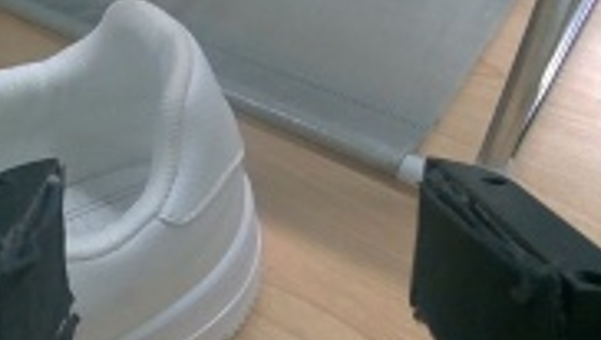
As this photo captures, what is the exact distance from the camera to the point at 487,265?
8.7cm

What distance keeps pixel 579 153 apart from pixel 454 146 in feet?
0.159

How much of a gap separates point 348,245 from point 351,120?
0.062 meters

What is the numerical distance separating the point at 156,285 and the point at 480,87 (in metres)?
0.190

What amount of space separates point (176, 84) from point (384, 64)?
0.169 m

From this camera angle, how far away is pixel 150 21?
19.0cm

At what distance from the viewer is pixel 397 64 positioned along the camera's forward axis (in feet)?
1.084

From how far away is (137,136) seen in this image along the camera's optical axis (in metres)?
0.221

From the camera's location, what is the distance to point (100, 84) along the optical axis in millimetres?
209

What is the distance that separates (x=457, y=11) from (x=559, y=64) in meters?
0.054

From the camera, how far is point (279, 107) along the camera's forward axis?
0.995 ft

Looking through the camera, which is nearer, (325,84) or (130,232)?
(130,232)

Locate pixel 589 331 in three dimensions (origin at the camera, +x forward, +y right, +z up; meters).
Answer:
(0.075, 0.027, -0.016)

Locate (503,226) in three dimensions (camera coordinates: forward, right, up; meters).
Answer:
(0.087, 0.023, -0.006)

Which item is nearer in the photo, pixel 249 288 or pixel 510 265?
pixel 510 265

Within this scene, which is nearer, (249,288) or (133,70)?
(133,70)

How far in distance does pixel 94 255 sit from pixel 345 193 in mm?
132

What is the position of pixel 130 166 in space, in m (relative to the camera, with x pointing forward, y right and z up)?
(0.232, -0.056, 0.001)

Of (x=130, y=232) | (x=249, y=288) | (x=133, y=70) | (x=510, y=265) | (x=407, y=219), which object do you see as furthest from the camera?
(x=407, y=219)

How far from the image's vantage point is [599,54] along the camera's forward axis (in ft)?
1.133

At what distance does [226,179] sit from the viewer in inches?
7.68

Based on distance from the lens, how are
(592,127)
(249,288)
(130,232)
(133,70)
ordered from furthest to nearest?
(592,127) → (249,288) → (133,70) → (130,232)

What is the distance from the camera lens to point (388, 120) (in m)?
0.306
